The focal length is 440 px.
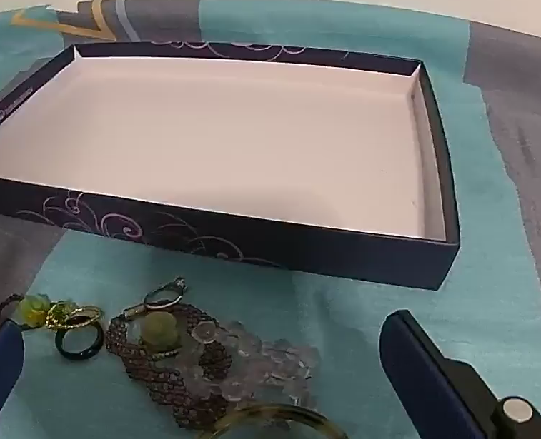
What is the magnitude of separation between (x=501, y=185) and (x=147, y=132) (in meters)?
0.23

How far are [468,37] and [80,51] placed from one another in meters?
0.35

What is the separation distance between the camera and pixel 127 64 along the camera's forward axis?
0.34 metres

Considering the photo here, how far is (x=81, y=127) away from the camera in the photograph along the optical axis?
0.29 m

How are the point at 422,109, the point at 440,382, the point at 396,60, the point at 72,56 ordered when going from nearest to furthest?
the point at 440,382 < the point at 422,109 < the point at 396,60 < the point at 72,56

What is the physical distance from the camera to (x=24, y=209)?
21.6 centimetres

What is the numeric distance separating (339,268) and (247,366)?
0.06 metres

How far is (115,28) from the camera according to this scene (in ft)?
1.32

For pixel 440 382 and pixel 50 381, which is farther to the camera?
pixel 50 381

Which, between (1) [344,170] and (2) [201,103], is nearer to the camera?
(1) [344,170]

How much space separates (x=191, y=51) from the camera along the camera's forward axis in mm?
327

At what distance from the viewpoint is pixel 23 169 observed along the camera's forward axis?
256mm

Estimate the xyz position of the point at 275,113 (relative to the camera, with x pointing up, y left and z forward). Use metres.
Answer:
(0.073, -0.004, 0.298)

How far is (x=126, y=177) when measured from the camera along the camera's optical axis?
0.25 m

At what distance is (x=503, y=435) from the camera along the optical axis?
6.5 centimetres

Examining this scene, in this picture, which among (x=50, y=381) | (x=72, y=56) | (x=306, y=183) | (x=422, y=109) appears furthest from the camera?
(x=72, y=56)

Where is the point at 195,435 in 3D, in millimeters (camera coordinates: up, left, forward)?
(-80, 25, 146)

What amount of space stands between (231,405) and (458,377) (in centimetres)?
9.5

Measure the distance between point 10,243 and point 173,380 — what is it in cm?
12.9

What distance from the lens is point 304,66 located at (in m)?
0.32

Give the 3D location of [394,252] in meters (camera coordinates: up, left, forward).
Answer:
(-0.014, -0.053, 0.181)

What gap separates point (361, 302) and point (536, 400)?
3.68 inches

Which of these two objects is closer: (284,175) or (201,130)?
(284,175)
